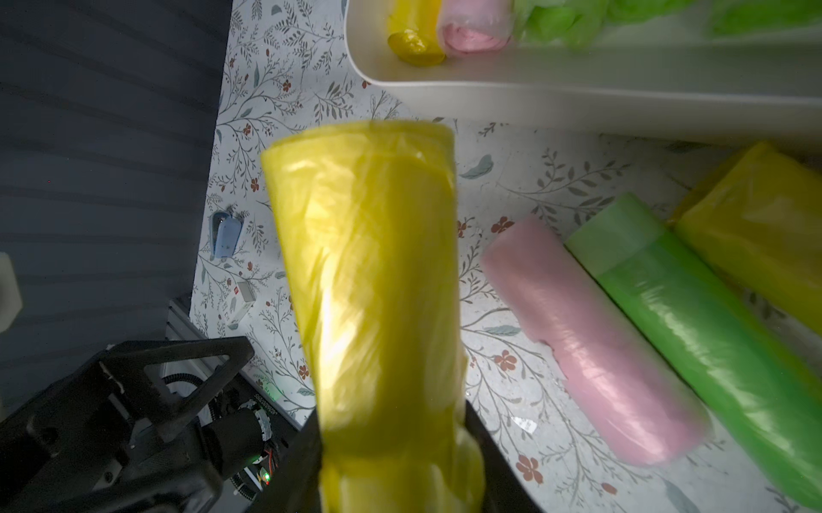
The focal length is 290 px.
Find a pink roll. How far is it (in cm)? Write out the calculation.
Location: (646, 414)
Opposite edges: (560, 368), (626, 319)
Size in the image = √((626 - 560)² + (368 - 319)²) = 82 px
Actual size ≈ 4.4 cm
Distance from the camera = focal length · actual size / size in the image = 290 · 4.4 / 82 = 15.6 cm
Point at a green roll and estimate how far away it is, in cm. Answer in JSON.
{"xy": [712, 321], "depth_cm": 13.9}
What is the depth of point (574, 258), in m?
0.18
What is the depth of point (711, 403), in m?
0.14
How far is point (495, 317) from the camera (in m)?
0.23
